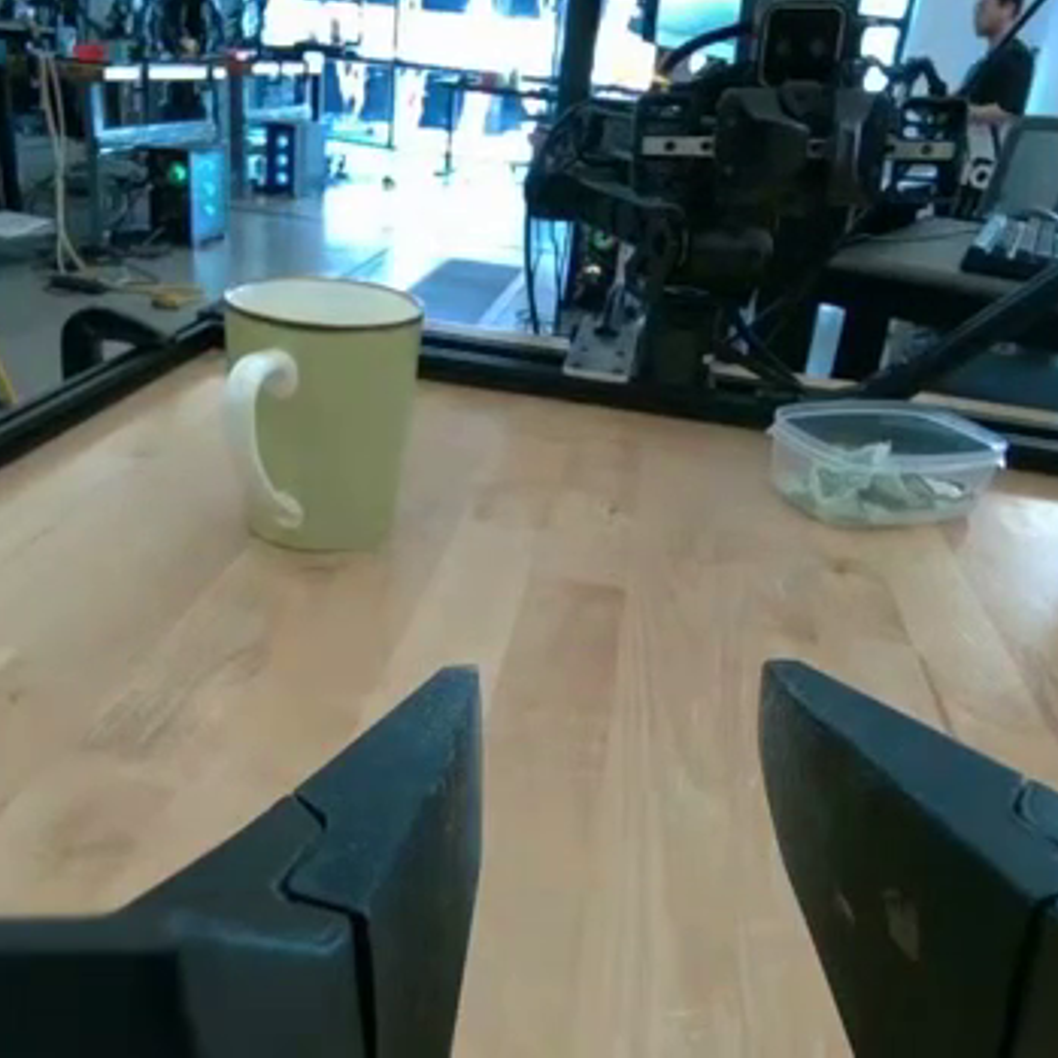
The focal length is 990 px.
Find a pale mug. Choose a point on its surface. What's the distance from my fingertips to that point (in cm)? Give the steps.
Where the fingertips would meet: at (614, 694), depth ~ 11.0 cm
Pale mug: at (322, 334), depth ~ 43.4 cm
Ahead = object depth - fingertip depth = 43.4 - 11.0 = 32.4 cm
Right of the fingertips ~ -9.9 cm
Down from the fingertips ~ -10.2 cm
Distance = sqrt(ahead**2 + right**2 + down**2) = sqrt(32.4**2 + (-9.9)**2 + (-10.2)**2) = 35.4 cm
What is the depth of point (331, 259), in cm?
432.9
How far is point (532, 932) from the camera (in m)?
0.290
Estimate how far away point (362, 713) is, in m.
0.375
